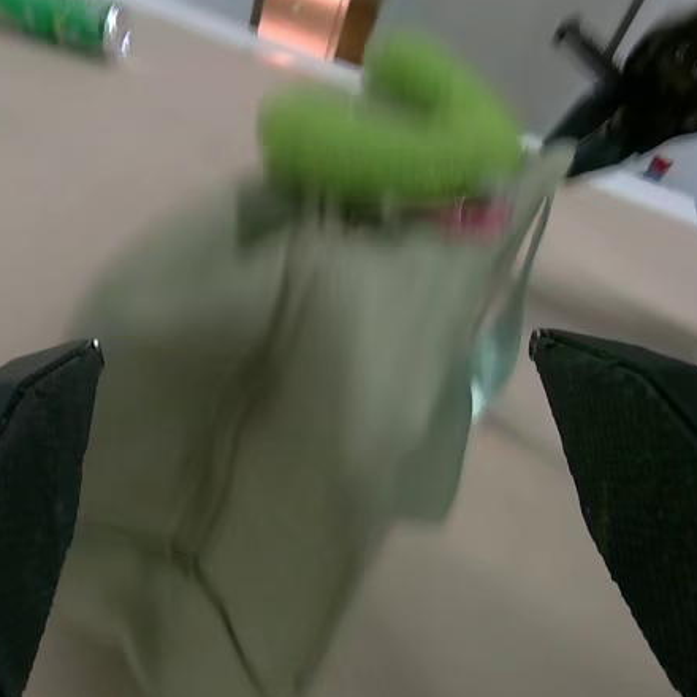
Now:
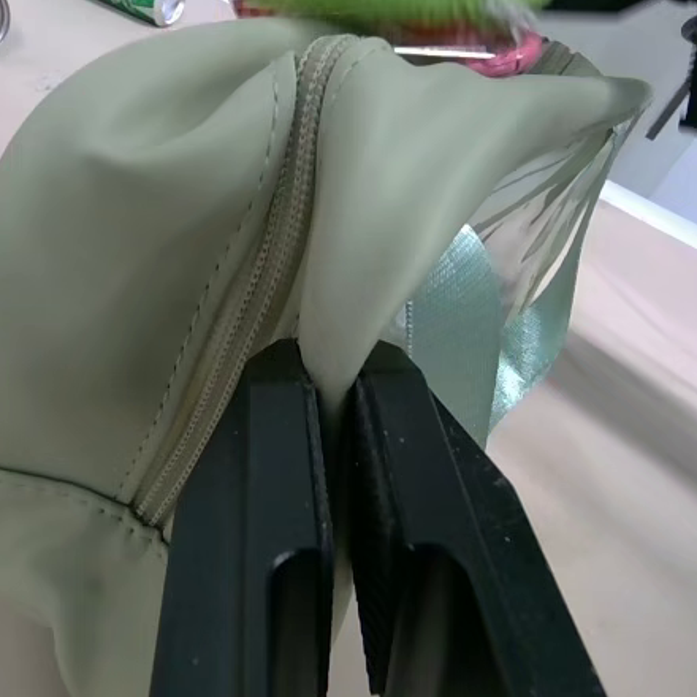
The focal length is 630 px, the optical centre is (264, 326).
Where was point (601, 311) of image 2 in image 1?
[561, 284]
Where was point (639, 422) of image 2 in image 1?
hidden
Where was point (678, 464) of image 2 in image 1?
hidden
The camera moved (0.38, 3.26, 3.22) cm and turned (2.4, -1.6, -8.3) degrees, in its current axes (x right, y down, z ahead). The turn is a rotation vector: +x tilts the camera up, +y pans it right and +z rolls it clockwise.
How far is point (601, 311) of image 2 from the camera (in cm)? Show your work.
Match in image 1: (561, 284)
Lens distortion: small
Corrected for the turn = (561, 284) rotated by (-2.4, 1.6, 8.3) degrees = (584, 355)
Parallax in y = 355 - 311 = 44 px
Pixels from centre = 355 - 326 = 29 px
Depth = (focal length · move down - pixels from centre · move ahead) / parallax = (630 · 3.26 - 29 · 3.22) / 44 = (2053.8 - 93.38) / 44 = 1960.42 / 44 = 44.6 cm
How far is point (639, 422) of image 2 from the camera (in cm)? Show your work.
Match in image 1: hidden, so can't triangulate
Estimated depth ≈ 34.9 cm
